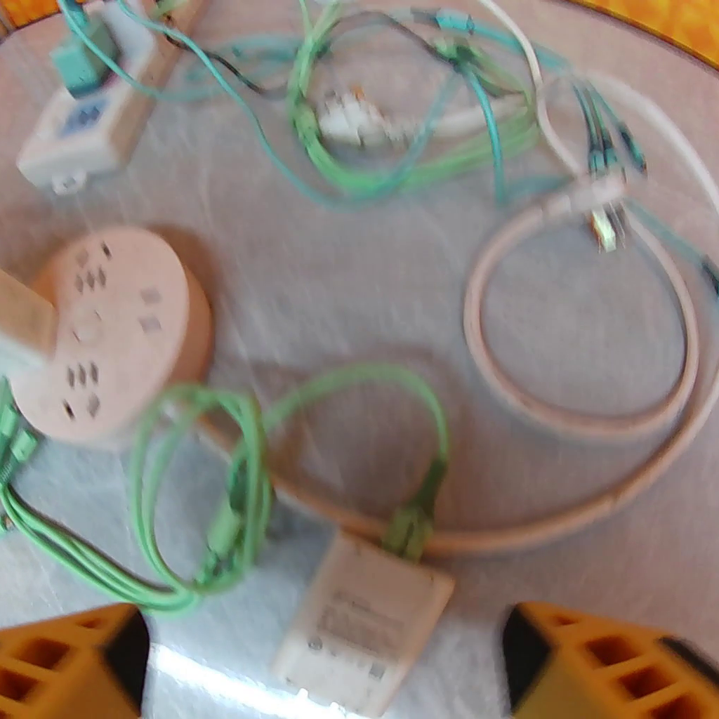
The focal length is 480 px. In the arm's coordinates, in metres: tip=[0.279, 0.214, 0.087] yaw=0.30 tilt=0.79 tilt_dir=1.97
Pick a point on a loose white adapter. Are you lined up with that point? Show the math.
Loose white adapter: pixel (366, 625)
Where the gripper would land if it went straight down: (336, 585)
Error right in the image ≈ 0.010 m
Error up in the image ≈ -0.015 m
Image right, in the arm's axes = (cos(yaw), sin(yaw)) = (cos(0.30), sin(0.30)) = (0.955, 0.296)
Image up, in the arm's axes = (-sin(yaw), cos(yaw)) = (-0.296, 0.955)
Move = error right * image right + error up * image up = 0.010 * (0.955, 0.296) + (-0.015) * (-0.296, 0.955) = (0.014, -0.011) m
Target = tip + move = (0.279, 0.214) + (0.014, -0.011) = (0.293, 0.203) m
Length of the move = sqrt(0.014^2 + (-0.011)^2) = 0.018 m
Lined up (within 0.02 m)? 0.018 < 0.02, so yes
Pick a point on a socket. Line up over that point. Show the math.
Socket: pixel (135, 329)
Where the gripper would land if it went straight down: (336, 585)
Error right in the image ≈ -0.079 m
Error up in the image ≈ 0.096 m
Image right, in the arm's axes = (cos(yaw), sin(yaw)) = (cos(0.30), sin(0.30)) = (0.955, 0.296)
Image up, in the arm's axes = (-sin(yaw), cos(yaw)) = (-0.296, 0.955)
Move = error right * image right + error up * image up = -0.079 * (0.955, 0.296) + 0.096 * (-0.296, 0.955) = (-0.104, 0.068) m
Target = tip + move = (0.279, 0.214) + (-0.104, 0.068) = (0.175, 0.282) m
Length of the move = sqrt((-0.104)^2 + 0.068^2) = 0.124 m
Lined up to begin with (within 0.02 m)? 0.124 >= 0.02, so no
